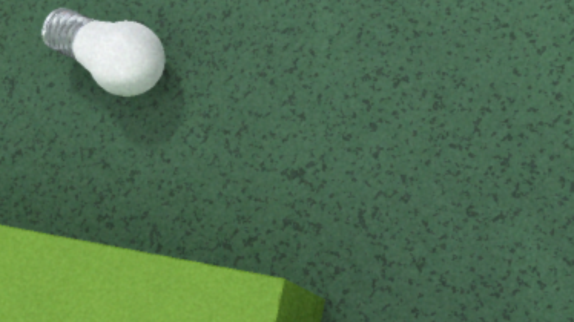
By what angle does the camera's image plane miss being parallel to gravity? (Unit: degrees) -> 66 deg
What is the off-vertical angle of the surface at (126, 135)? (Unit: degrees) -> 90 deg
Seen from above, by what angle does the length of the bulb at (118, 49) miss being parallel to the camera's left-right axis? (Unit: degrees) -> 29 deg
